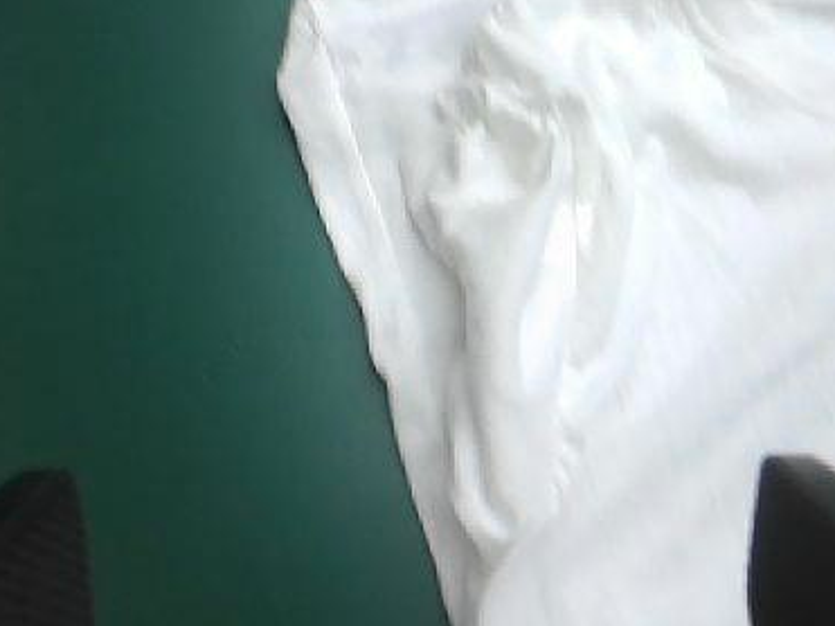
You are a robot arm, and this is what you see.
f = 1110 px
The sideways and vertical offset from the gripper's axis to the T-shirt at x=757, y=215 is 5.0 in to the right and 2.3 in down.
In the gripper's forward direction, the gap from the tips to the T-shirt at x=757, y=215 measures 10.9 in.
